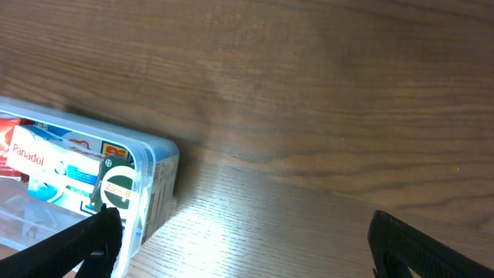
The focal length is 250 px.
What's the approach-axis offset to the container seen at x=33, y=219 from the fingertips? Round it. Spell it out.
Answer: seventeen centimetres
How much do the fingers need to go left or right to get in line with the container seen at x=33, y=219? Round it. Spell it out.
Answer: left: twenty-seven centimetres
